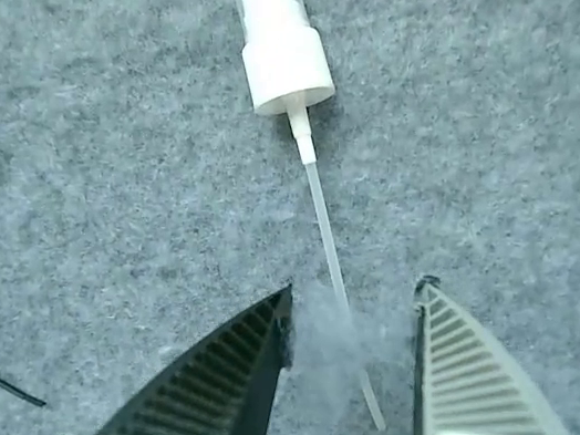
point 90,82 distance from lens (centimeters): 16.1
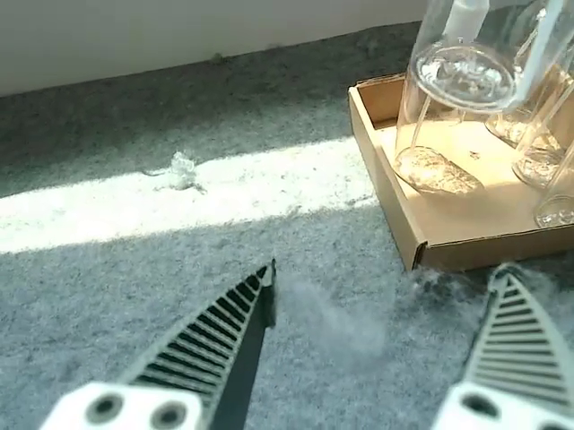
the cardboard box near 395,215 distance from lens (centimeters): 25.7
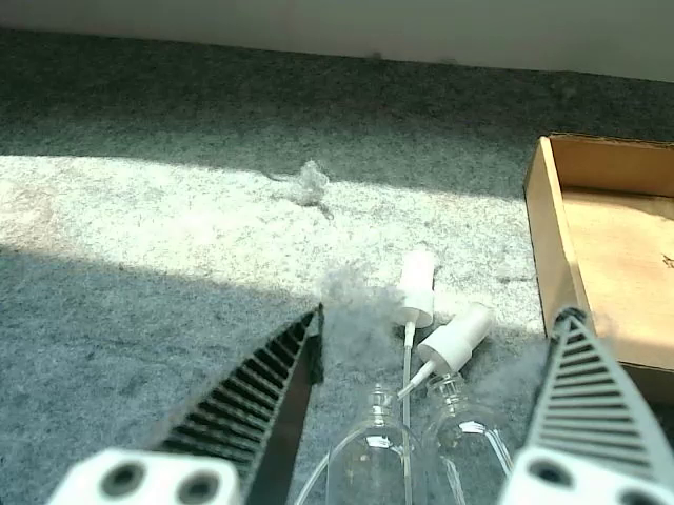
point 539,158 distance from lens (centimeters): 29.2
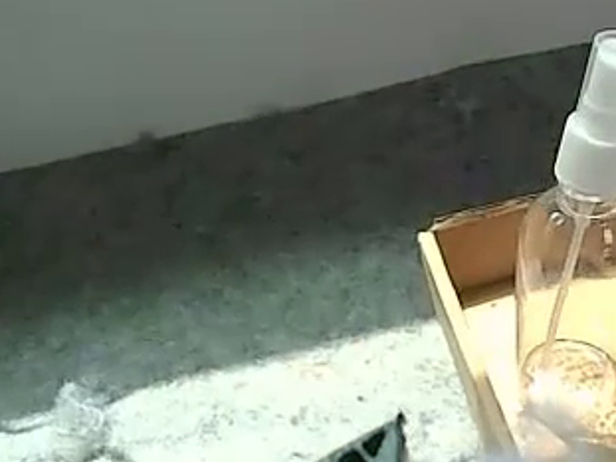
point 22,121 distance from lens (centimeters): 45.1
